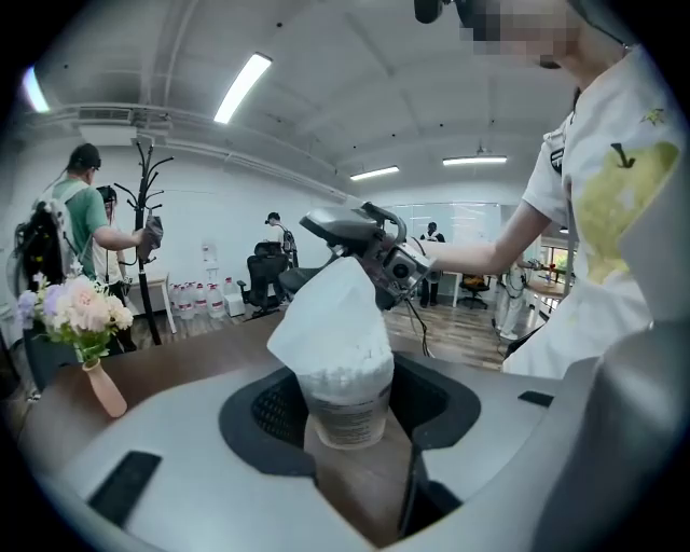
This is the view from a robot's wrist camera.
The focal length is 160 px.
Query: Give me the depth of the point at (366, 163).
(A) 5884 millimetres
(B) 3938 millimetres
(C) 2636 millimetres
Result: B
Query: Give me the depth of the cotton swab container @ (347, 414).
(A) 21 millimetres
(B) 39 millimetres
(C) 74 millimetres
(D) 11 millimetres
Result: C
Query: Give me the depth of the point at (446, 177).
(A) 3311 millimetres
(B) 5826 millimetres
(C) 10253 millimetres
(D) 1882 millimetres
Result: A
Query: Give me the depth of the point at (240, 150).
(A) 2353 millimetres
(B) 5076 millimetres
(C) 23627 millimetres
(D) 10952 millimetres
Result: A
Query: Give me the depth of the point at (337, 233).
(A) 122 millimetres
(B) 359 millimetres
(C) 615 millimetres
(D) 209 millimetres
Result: A
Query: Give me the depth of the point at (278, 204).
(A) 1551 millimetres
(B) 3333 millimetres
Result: B
